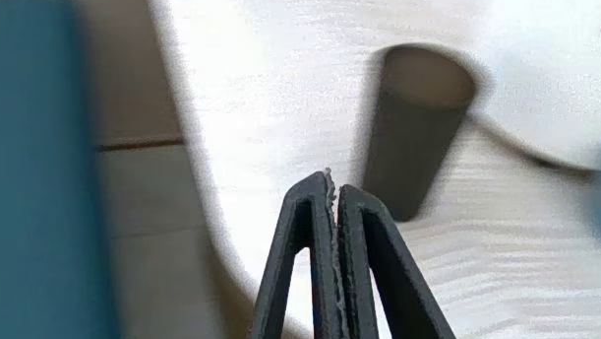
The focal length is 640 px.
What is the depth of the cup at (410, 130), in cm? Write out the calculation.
True size ≈ 5.9 cm
Endpoints: (370, 114), (450, 147)
Apparent size = √((450 - 370)² + (147 - 114)²) = 87 px
Distance from the camera = focal length · true size / apparent size = 640 · 5.9 / 87 = 43.4 cm
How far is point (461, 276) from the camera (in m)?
0.46
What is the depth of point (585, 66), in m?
0.49
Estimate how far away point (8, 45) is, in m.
1.22
